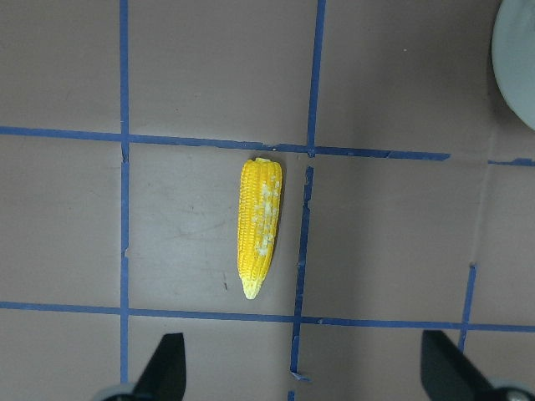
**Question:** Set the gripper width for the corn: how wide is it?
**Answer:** about 1.9 inches

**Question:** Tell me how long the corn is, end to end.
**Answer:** about 7.2 inches

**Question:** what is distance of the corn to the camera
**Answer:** about 18.3 inches

